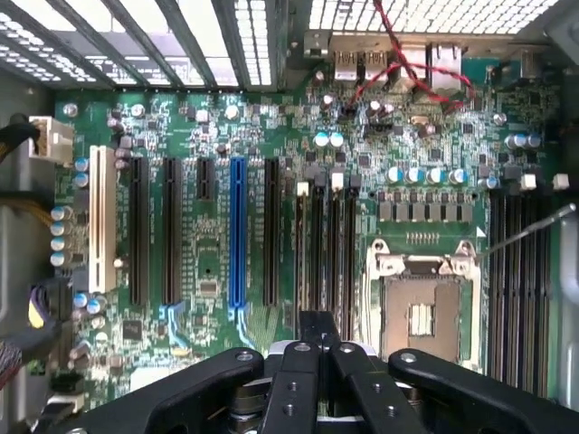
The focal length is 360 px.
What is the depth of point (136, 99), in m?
0.222
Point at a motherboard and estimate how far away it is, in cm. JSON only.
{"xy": [218, 214], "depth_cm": 22.4}
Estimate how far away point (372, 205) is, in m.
0.225
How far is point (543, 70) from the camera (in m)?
0.205
